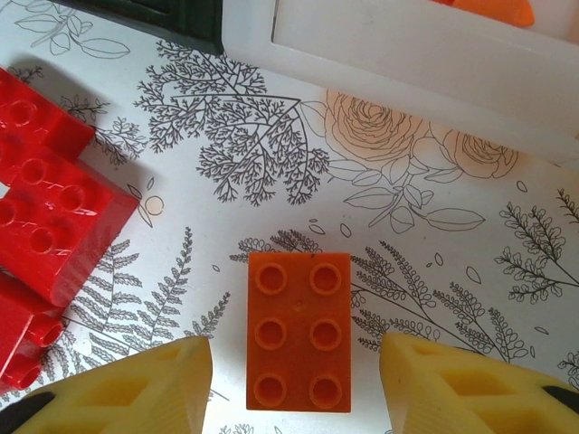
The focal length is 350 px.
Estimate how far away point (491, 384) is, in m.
0.07
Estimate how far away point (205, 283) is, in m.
0.13
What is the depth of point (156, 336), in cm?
12.8
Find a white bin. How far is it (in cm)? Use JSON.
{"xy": [407, 54], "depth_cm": 9.4}
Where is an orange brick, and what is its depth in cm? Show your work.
Pixel: (298, 330)
Endpoints: (298, 253), (298, 410)
Span in the image = 410 - 253 = 157 px
Actual span ≈ 4.5 cm
Depth = focal length × actual span / span in the image = 350 × 4.5 / 157 = 10.0 cm
